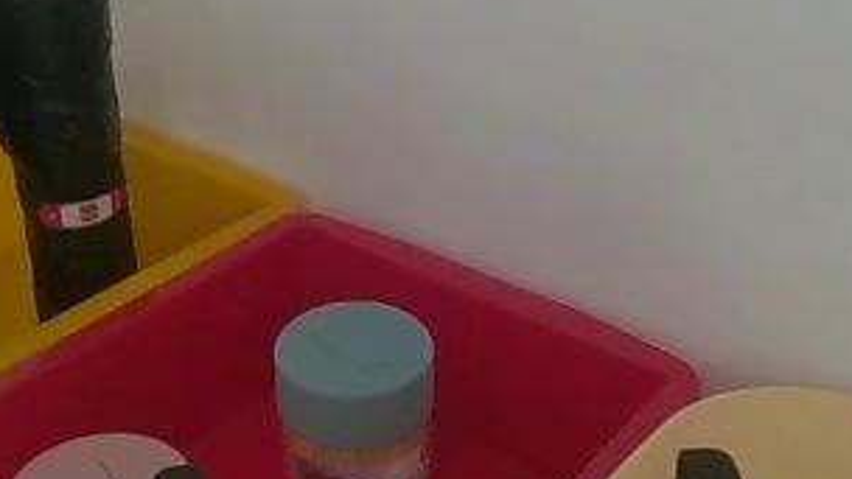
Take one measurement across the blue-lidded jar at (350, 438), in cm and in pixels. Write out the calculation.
True size ≈ 4.2 cm
Edges: (287, 438), (427, 438)
Size in the image = 427 − 287 = 140 px
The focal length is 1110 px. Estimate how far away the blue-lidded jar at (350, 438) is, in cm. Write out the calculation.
Distance = focal length × true size / size in the image = 1110 × 4.2 / 140 = 33.3 cm
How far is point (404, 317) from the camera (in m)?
0.348
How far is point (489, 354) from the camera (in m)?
0.389
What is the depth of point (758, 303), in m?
0.347
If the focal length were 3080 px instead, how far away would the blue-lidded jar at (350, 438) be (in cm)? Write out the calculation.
Distance = focal length × true size / size in the image = 3080 × 4.2 / 140 = 92.4 cm
